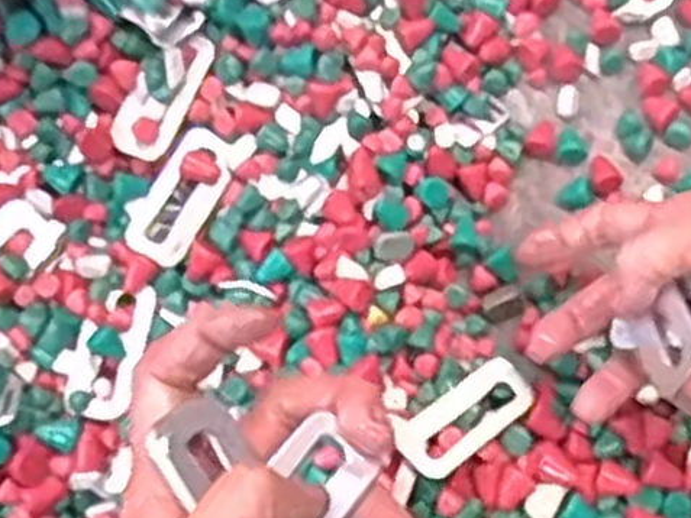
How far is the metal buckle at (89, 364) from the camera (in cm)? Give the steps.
Opposite edges: (147, 286), (105, 421)
Physical span ≈ 5.9 cm
Span in pixels = √((147 - 105)² + (421 - 286)²) = 141 px
Focal length ≈ 1140 px
Depth = focal length · physical span / span in pixels = 1140 · 5.9 / 141 = 47.7 cm
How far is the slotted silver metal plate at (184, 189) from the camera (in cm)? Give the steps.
Opposite edges: (216, 135), (141, 256)
Physical span ≈ 6.1 cm
Span in pixels = √((216 - 141)² + (256 - 135)²) = 142 px
Depth = focal length · physical span / span in pixels = 1140 · 6.1 / 142 = 49.0 cm
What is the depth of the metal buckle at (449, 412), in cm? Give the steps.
Opposite edges: (402, 458), (527, 382)
Physical span ≈ 5.9 cm
Span in pixels = √((527 - 402)² + (458 - 382)²) = 146 px
Depth = focal length · physical span / span in pixels = 1140 · 5.9 / 146 = 46.1 cm
